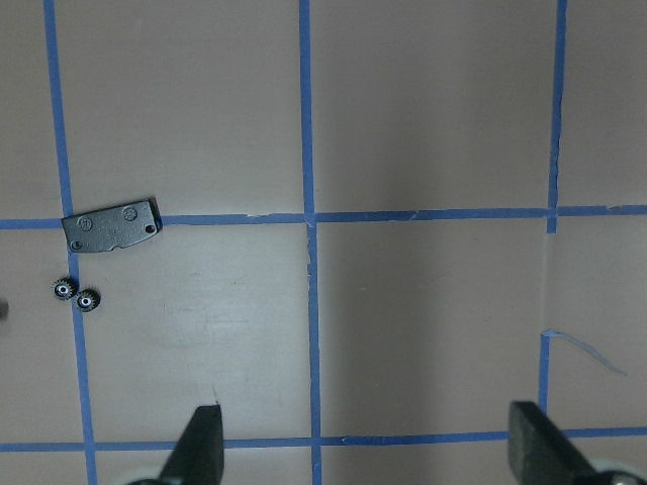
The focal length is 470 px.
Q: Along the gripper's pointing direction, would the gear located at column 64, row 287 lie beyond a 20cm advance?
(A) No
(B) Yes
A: (B) Yes
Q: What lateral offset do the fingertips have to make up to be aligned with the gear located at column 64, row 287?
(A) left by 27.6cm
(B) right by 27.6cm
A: (A) left by 27.6cm
